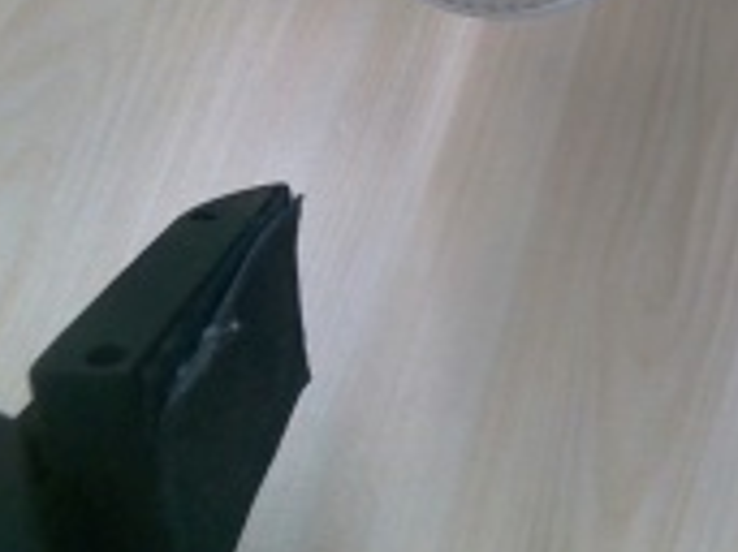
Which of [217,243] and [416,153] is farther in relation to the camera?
[416,153]

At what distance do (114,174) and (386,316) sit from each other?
79 mm

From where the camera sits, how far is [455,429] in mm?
222

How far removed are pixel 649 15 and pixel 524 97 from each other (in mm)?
47

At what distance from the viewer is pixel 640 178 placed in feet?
0.78

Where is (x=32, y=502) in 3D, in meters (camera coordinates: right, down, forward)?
(-0.022, 0.015, 0.068)

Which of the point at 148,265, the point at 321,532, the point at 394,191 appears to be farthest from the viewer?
the point at 394,191

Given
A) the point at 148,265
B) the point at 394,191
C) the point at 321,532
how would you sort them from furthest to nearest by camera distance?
the point at 394,191 > the point at 321,532 > the point at 148,265

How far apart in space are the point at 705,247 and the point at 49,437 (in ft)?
0.63

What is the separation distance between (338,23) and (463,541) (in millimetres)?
141

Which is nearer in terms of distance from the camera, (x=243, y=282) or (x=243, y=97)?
(x=243, y=282)

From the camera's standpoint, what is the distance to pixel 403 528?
0.21m

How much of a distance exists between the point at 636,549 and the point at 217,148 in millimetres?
143

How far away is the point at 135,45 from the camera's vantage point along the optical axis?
0.26 metres

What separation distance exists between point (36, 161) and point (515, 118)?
0.12 meters

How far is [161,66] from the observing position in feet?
0.85

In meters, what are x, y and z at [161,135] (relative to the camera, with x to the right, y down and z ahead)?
(-0.053, -0.037, 0.253)

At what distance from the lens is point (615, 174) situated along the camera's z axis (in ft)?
0.79

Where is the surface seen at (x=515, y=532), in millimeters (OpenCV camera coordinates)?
(33, 57, 213)

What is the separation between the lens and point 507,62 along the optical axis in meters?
0.25

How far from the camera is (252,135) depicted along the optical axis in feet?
0.82

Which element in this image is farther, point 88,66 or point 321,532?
point 88,66

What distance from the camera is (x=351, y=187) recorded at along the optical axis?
24.4cm
